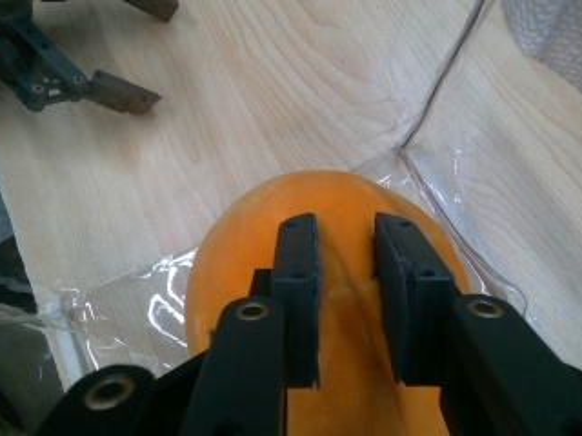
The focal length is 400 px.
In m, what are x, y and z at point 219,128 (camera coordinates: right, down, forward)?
(-0.048, -0.061, 0.269)

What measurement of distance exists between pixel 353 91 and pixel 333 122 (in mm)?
27

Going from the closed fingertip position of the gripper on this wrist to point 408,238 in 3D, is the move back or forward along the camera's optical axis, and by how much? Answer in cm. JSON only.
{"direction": "back", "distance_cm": 2.2}

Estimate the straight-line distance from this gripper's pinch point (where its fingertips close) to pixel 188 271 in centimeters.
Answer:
15.7

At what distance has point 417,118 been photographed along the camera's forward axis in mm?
256

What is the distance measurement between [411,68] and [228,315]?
24.9 cm

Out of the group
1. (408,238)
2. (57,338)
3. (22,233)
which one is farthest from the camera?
(22,233)

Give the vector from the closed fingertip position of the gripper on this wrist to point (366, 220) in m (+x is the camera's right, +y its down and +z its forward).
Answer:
(0.008, -0.006, 0.006)

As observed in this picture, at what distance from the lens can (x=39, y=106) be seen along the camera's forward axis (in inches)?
9.05

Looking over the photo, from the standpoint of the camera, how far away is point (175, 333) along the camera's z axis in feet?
0.779

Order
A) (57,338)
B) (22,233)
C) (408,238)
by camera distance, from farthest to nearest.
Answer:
(22,233), (57,338), (408,238)

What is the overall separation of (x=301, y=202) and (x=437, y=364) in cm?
6.6

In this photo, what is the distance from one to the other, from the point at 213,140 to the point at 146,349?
5.40 inches

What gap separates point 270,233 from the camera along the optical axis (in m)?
0.116

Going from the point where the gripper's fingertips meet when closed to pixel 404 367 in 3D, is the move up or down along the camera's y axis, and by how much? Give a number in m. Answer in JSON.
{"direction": "down", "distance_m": 0.023}

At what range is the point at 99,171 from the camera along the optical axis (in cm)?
27.0

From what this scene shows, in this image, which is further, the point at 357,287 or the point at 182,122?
the point at 182,122

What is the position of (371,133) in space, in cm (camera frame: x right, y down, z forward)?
(5.3, -5.5, 25.6)

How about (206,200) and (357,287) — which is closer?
(357,287)

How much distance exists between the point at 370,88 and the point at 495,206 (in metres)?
0.112

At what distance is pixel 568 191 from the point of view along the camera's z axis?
0.234 meters

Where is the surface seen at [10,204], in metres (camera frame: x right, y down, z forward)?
(-0.186, -0.009, 0.271)

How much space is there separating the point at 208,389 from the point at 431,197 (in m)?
0.216

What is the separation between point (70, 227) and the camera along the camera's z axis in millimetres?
261

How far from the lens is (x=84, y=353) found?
0.240 meters

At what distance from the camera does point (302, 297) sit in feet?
0.241

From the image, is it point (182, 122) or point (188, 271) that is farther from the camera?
point (182, 122)
